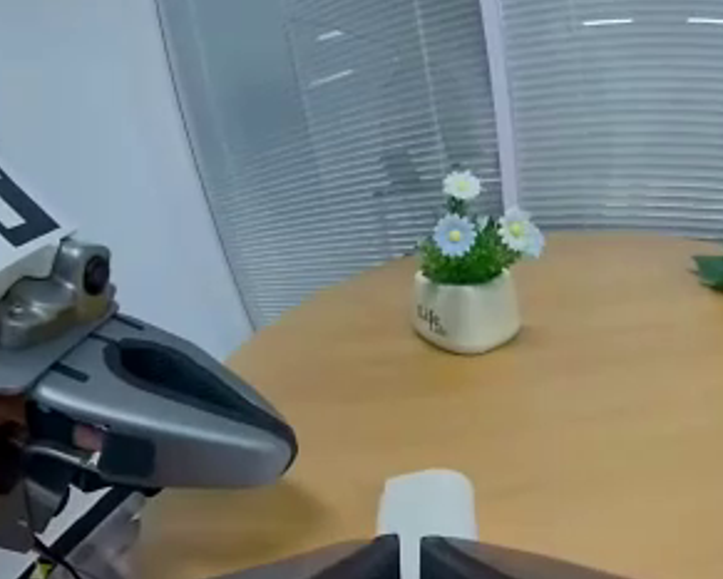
Of the spot at (x=269, y=108) and the spot at (x=147, y=135), which has the smaller depth?

spot at (x=269, y=108)

For this photo, is the spot at (x=160, y=296) or the spot at (x=130, y=361) closer to the camera?

spot at (x=130, y=361)

quick check: the spot at (x=346, y=436) or the spot at (x=195, y=85) closer to cam?

spot at (x=346, y=436)

Tell me the distance from the camera to the spot at (x=324, y=167). Report lengths in meters. Leave out the unit.

1.18

